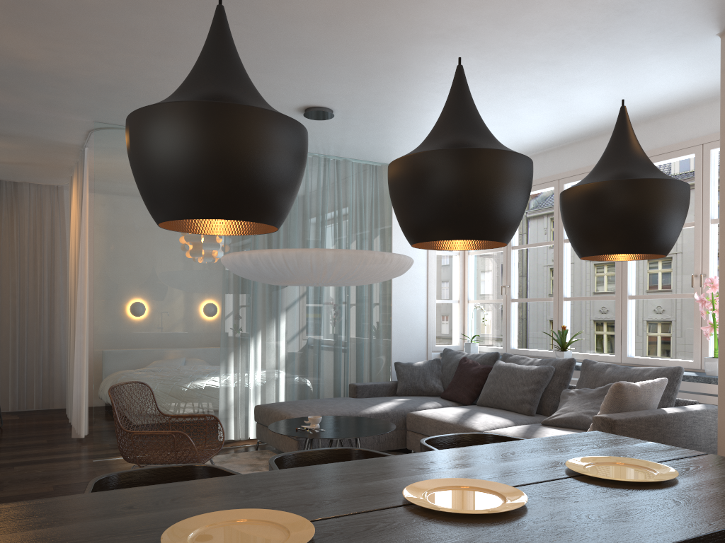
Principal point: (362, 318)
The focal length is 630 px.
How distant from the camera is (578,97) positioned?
4500 mm

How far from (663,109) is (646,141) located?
279 mm

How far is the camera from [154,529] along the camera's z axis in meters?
1.54

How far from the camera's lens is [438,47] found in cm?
367

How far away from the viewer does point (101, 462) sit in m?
5.11

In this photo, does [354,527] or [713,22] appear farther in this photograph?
[713,22]

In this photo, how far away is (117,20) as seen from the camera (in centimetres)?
336

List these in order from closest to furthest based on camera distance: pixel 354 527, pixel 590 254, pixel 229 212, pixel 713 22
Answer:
pixel 229 212 < pixel 354 527 < pixel 590 254 < pixel 713 22

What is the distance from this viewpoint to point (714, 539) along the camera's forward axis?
1.55m

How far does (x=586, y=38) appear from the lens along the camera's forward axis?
11.6 ft

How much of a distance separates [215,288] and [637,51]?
12.3ft

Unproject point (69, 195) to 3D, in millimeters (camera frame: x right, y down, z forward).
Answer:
(-3411, -1432, 7278)

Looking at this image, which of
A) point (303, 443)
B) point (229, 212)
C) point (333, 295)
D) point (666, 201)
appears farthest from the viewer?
point (333, 295)

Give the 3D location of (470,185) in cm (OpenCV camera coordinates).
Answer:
(28, -34, 160)

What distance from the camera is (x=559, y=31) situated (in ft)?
11.4

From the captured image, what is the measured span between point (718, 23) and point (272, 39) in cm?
244

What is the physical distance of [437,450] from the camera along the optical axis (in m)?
2.52

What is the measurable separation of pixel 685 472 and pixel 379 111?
357 centimetres

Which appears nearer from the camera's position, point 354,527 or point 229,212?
point 229,212

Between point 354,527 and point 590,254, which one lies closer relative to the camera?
point 354,527

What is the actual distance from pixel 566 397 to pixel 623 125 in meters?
2.83

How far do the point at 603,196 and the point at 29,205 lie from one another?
24.2 ft

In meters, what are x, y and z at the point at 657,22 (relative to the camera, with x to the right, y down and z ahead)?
(1.58, -1.59, 3.35)
